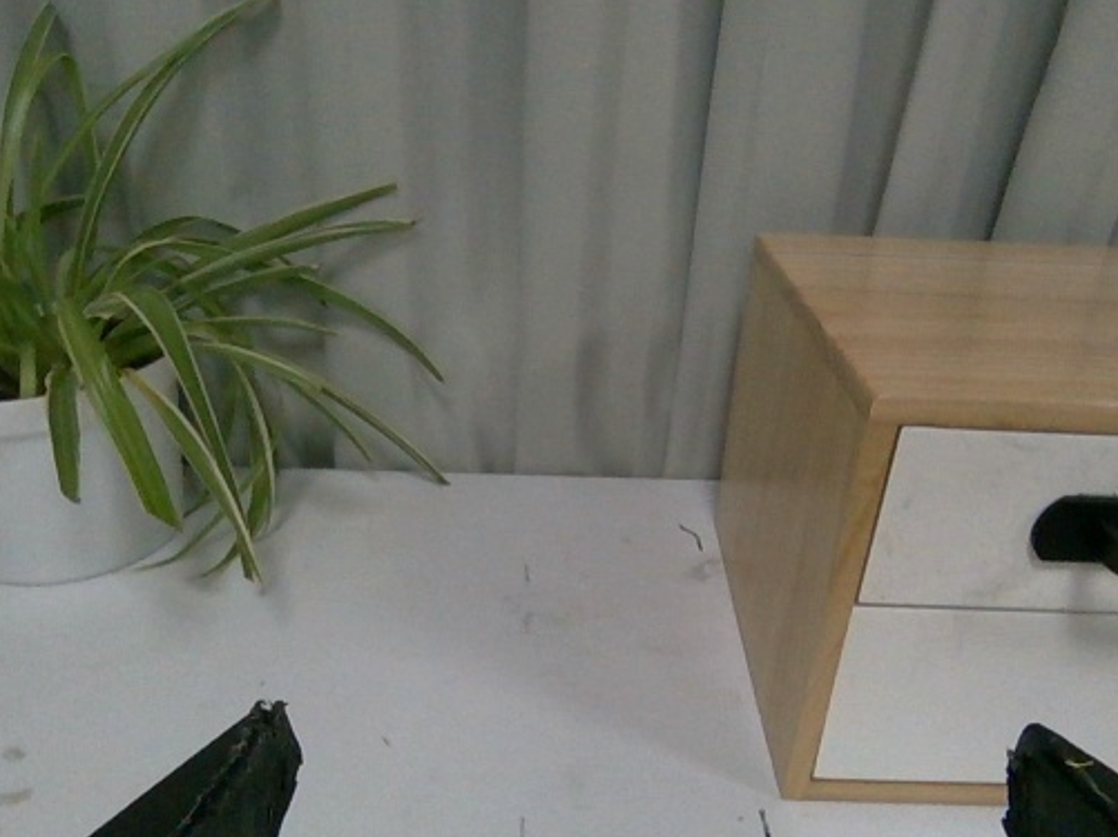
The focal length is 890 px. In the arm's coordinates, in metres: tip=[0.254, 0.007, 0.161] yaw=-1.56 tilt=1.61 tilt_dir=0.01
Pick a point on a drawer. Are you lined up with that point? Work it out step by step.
Drawer: pixel (982, 518)
Going straight down, the gripper lands: below the picture
Gap right in the picture ≈ 0.158 m
Gap up in the picture ≈ 0.224 m
Picture right, in the arm's axes = (cos(yaw), sin(yaw)) = (cos(-1.56), sin(-1.56)) = (0.011, -1.000)
Picture up, in the arm's axes = (-sin(yaw), cos(yaw)) = (1.000, 0.011)
Move = gap right × picture right + gap up × picture up = 0.158 × (0.011, -1.000) + 0.224 × (1.000, 0.011) = (0.226, -0.156) m
Target = tip + move = (0.254, 0.007) + (0.226, -0.156) = (0.480, -0.149) m
Length of the move = √(0.226² + (-0.156)²) = 0.275 m
Lined up (within 0.02 m)? 0.275 ≥ 0.02, so no
